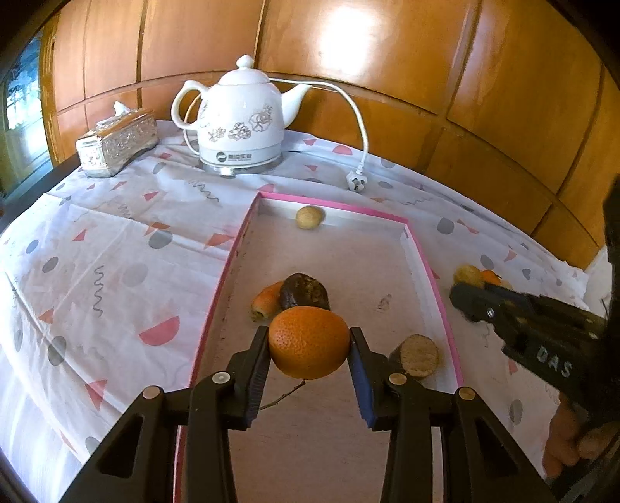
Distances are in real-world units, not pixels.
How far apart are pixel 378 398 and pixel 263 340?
0.189ft

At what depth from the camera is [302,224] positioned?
26.0 centimetres

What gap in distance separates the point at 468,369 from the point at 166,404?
247 mm

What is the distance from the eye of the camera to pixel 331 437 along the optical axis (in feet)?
0.429

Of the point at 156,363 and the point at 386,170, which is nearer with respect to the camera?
the point at 156,363

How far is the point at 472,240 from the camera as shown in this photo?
32.6 centimetres

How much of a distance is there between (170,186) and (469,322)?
0.439m

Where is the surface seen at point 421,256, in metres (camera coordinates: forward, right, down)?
(0.234, 0.121, -0.013)

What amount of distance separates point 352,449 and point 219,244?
8.73 inches

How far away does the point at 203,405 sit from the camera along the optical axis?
2.40 inches

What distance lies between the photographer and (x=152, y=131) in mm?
377

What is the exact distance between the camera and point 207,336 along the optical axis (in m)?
0.143

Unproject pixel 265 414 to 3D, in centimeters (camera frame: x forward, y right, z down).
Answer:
(13.5, -2.8, 9.7)

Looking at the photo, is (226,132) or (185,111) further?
(185,111)

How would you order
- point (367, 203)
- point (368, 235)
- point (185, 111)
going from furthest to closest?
1. point (185, 111)
2. point (367, 203)
3. point (368, 235)

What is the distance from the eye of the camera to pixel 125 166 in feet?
1.113

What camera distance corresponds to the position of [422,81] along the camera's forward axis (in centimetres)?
30.0

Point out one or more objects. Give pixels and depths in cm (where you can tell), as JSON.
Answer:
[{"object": "patterned cloth", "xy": [116, 252], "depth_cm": 20.6}, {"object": "dark brown fruit", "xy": [305, 292], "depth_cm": 17.0}, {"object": "white electric kettle", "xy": [240, 116], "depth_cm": 27.8}, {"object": "pink-rimmed tray", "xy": [341, 209], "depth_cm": 27.3}, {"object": "silver tissue box", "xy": [116, 145]}, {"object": "small tan fruit", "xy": [309, 217], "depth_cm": 25.6}]
